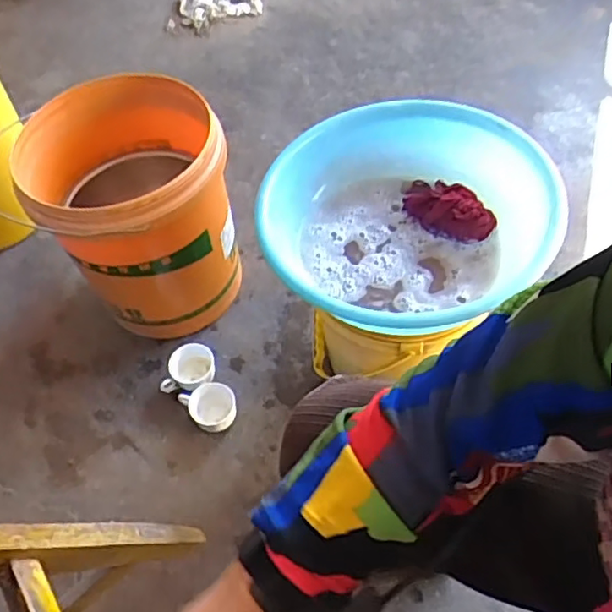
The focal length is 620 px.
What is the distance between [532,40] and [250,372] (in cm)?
111.7

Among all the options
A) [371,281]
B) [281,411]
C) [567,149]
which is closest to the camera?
[371,281]

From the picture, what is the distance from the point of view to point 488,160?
0.89 meters

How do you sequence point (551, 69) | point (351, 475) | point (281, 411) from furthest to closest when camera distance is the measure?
1. point (551, 69)
2. point (281, 411)
3. point (351, 475)

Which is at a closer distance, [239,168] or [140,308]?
[140,308]

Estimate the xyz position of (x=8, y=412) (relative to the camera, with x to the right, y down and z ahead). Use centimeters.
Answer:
(-49.5, 17.6, 103.4)

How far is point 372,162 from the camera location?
2.905 ft

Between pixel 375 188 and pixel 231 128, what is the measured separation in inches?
24.62

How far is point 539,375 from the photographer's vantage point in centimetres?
31.2

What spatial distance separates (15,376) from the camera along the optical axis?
3.537 feet

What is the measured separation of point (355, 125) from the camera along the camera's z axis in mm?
840

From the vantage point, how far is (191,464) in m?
0.96

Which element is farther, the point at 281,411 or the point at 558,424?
the point at 281,411

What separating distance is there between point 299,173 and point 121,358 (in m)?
0.47

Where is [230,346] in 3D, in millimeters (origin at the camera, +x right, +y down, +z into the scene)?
(-130, 69, 1072)

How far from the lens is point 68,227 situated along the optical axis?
827mm

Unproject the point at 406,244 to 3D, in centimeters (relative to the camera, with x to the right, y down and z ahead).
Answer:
(13.2, -8.1, 81.9)

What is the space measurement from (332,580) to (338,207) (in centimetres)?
56.5

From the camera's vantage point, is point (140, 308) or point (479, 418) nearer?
point (479, 418)

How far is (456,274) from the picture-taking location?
78.6 centimetres

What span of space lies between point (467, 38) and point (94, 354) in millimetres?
1140

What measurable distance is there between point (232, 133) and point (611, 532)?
1.21 meters

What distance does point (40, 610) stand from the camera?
19.58 inches
